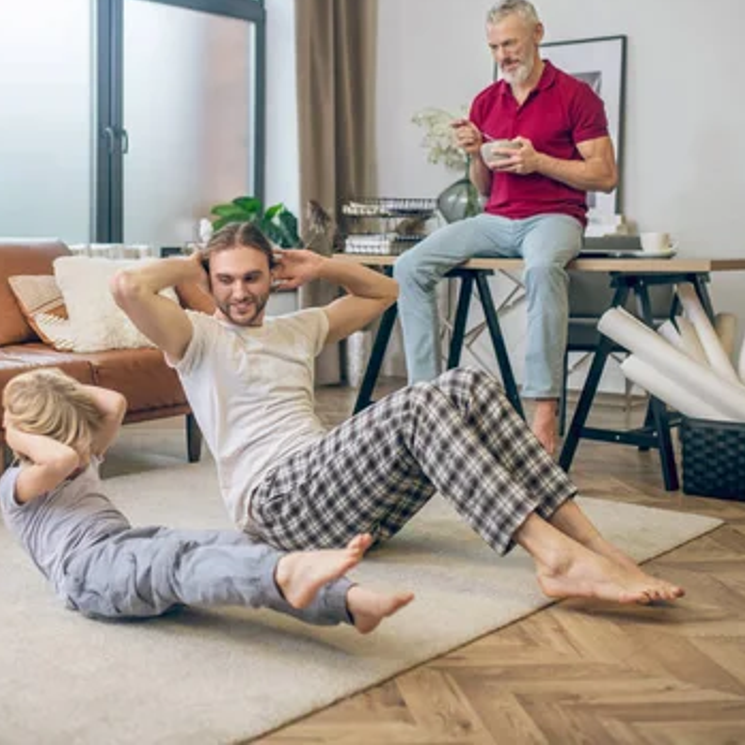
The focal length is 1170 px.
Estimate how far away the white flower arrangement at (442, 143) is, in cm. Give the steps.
Edge pixels: (440, 108), (440, 167)
Actual size ~ 26.8 cm
Apparent size = 167 - 108 = 59 px
Distance = focal length * actual size / apparent size = 1170 * 26.8 / 59 = 531.5 cm
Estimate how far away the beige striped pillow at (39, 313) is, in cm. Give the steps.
Edge pixels: (29, 275), (60, 350)
Actual size ~ 27.6 cm
Apparent size = sqrt((60 - 29)**2 + (350 - 275)**2) = 81 px
Distance = focal length * actual size / apparent size = 1170 * 27.6 / 81 = 398.7 cm
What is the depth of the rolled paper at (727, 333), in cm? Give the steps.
Edge pixels: (732, 313), (732, 360)
Actual size ~ 14.9 cm
Apparent size = 360 - 313 = 47 px
Distance = focal length * actual size / apparent size = 1170 * 14.9 / 47 = 370.9 cm
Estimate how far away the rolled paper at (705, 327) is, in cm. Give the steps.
Edge pixels: (680, 283), (731, 382)
Actual size ~ 33.4 cm
Apparent size = sqrt((731 - 680)**2 + (382 - 283)**2) = 111 px
Distance = focal length * actual size / apparent size = 1170 * 33.4 / 111 = 352.1 cm
